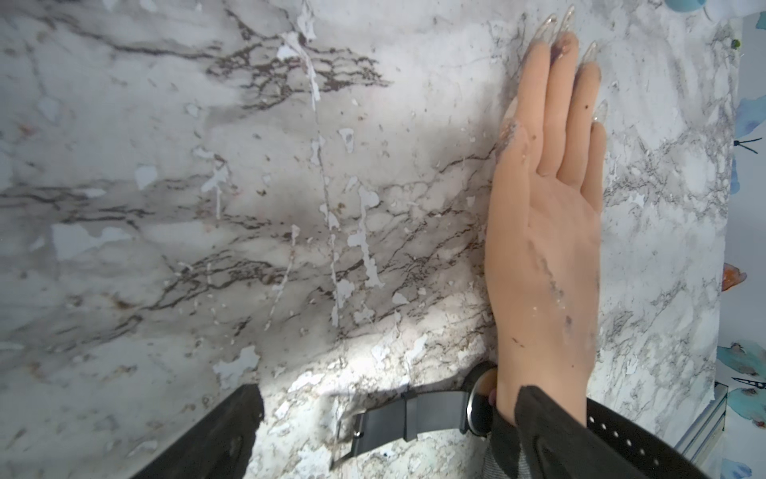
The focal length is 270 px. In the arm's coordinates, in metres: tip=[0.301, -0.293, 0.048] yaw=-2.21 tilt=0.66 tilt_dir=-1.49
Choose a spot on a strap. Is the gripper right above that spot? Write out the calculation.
Strap: pixel (413, 414)
Where the gripper would land: (350, 357)
Error right in the picture ≈ 0.032 m
Error up in the picture ≈ -0.033 m
Picture right, in the arm's axes = (cos(yaw), sin(yaw)) = (cos(-2.21), sin(-2.21)) = (-0.597, -0.803)
Picture up, in the arm's axes = (-sin(yaw), cos(yaw)) = (0.803, -0.597)
Move = error right · picture right + error up · picture up = 0.032 · (-0.597, -0.803) + (-0.033) · (0.803, -0.597) = (-0.046, -0.006) m
Target = tip + move = (0.301, -0.293) + (-0.046, -0.006) = (0.255, -0.299) m
Distance to move = √((-0.046)² + (-0.006)²) = 0.046 m
Lined up (within 0.02 m)? 0.046 ≥ 0.02, so no
